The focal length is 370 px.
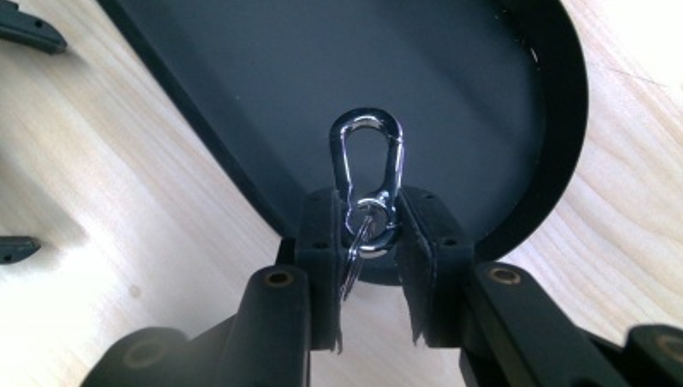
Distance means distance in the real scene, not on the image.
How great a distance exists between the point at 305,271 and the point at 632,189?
0.633ft

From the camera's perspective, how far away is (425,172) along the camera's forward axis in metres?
0.18

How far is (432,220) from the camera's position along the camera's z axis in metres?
0.09

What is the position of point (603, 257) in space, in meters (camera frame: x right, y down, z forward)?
(0.133, 0.033, 0.189)

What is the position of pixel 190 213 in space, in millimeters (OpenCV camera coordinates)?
(-74, 10, 182)

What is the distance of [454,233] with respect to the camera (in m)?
0.08

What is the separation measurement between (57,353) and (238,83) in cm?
16.1

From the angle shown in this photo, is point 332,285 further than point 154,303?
No

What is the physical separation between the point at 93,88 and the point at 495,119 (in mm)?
199

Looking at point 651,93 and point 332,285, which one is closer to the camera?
point 332,285

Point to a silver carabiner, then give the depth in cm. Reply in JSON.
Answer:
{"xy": [368, 175], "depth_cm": 18.4}

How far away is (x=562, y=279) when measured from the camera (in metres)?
0.19

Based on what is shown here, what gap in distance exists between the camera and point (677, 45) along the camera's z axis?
7.42 inches

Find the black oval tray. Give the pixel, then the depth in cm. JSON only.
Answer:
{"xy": [401, 69], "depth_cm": 18.3}

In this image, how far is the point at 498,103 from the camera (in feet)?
0.61

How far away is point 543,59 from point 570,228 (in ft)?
0.28

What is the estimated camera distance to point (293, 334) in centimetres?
5.7

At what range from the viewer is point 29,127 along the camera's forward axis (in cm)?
18.0

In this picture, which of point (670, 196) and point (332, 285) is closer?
point (332, 285)
